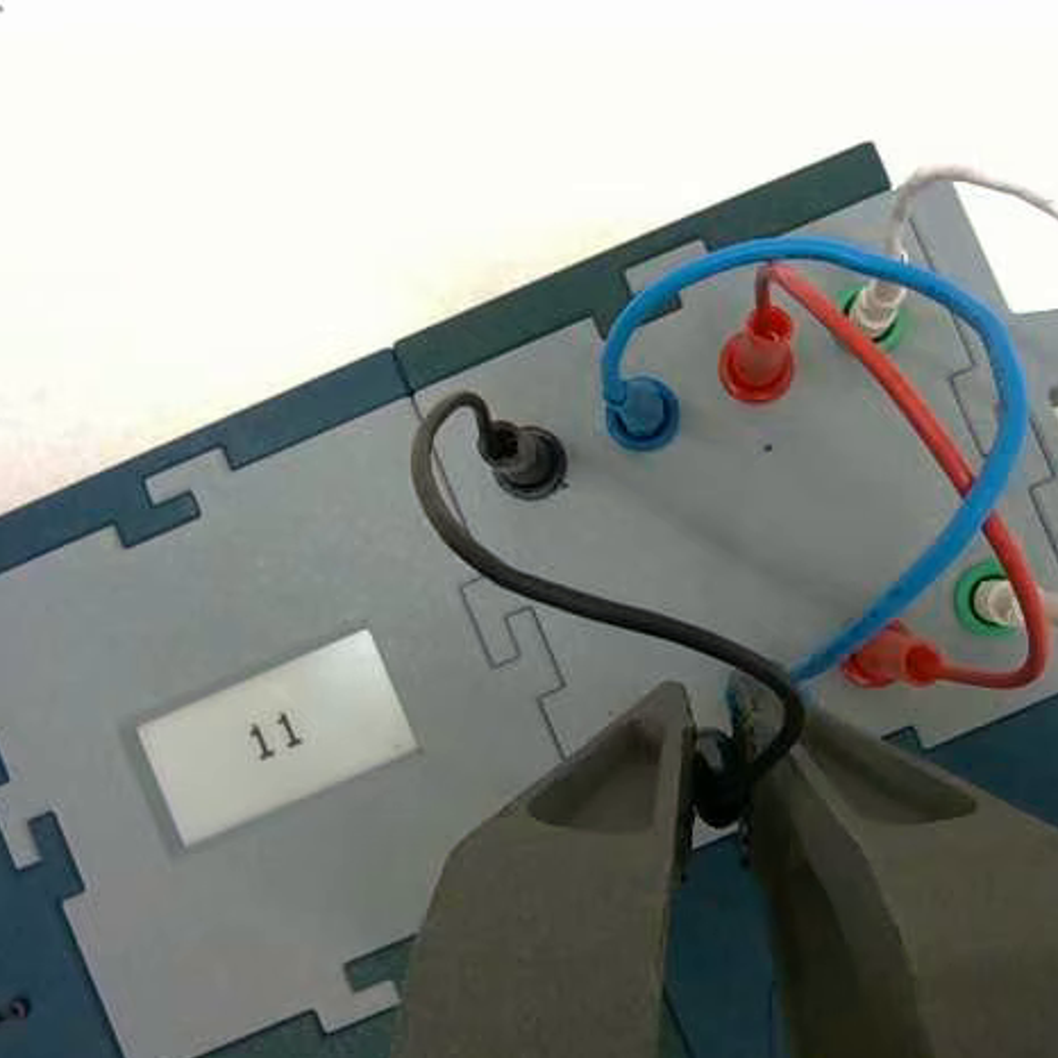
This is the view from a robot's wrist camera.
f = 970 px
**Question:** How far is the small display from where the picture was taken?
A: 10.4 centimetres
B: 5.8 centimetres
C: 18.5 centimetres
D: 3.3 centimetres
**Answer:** C

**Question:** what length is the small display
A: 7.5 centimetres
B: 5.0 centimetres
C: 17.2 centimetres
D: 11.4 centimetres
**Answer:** B

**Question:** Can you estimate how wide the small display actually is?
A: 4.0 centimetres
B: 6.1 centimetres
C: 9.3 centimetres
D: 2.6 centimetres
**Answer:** D

